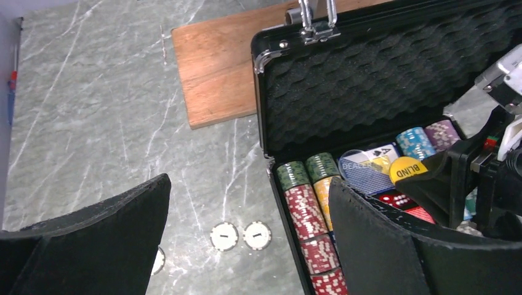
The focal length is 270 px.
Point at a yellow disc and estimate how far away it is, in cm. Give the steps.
Position in the image: (407, 167)
Endpoints: (390, 173), (420, 161)
Apparent span = √((420 - 390)² + (173 - 161)²) = 32 px
Actual span ≈ 4.3 cm
Distance = focal length · actual span / apparent span = 270 · 4.3 / 32 = 36.3 cm
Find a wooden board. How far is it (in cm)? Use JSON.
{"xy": [211, 41], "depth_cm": 50.1}
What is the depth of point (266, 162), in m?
0.421
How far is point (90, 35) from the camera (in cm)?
53.1
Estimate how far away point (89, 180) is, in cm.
41.8
